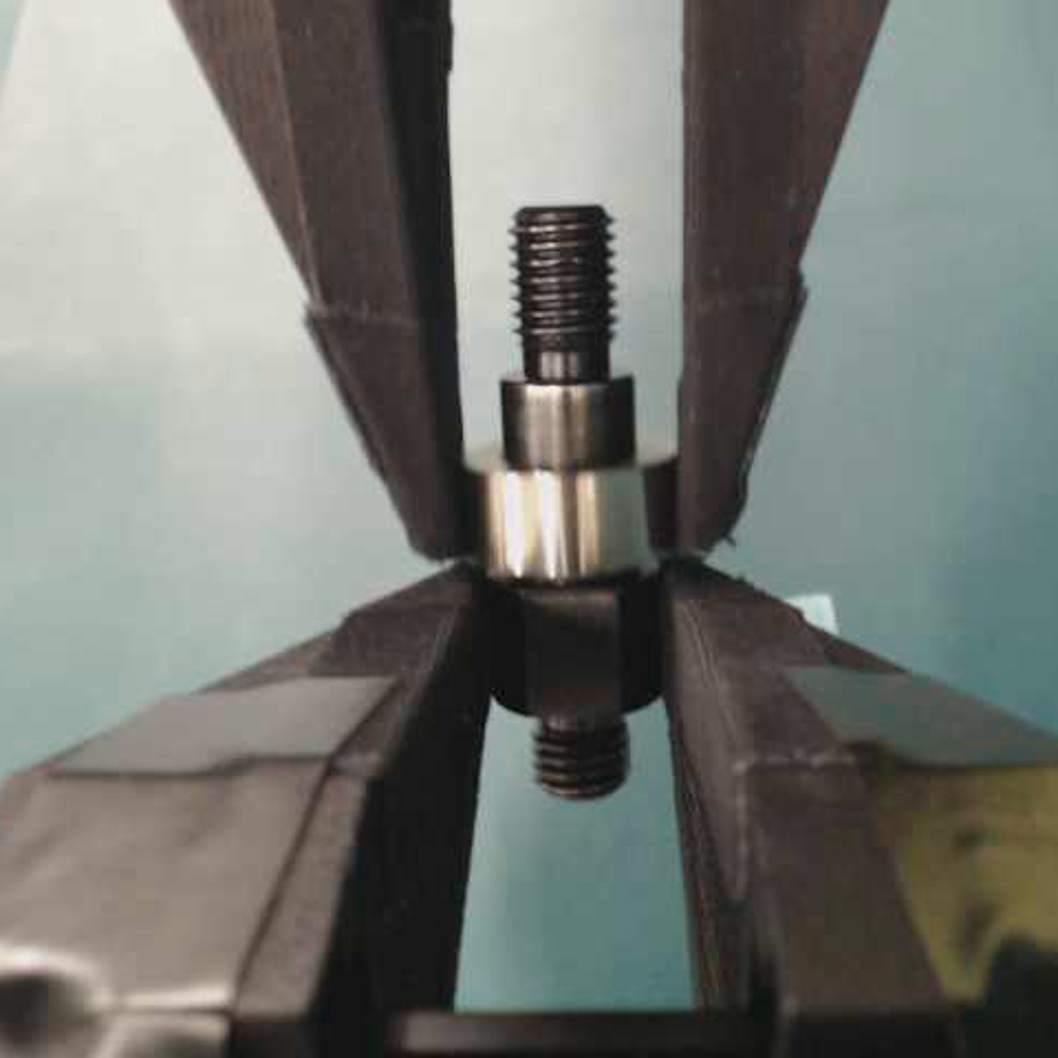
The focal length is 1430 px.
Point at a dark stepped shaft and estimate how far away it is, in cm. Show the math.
Pixel: (560, 241)
Edges: (560, 208), (569, 382)
Apparent span = sqrt((569 - 560)^2 + (382 - 208)^2) = 174 px
True span ≈ 1.8 cm
Depth = focal length * true span / apparent span = 1430 * 1.8 / 174 = 14.8 cm
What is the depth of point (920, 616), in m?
0.252
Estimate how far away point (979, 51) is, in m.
0.314
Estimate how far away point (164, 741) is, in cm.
8.4
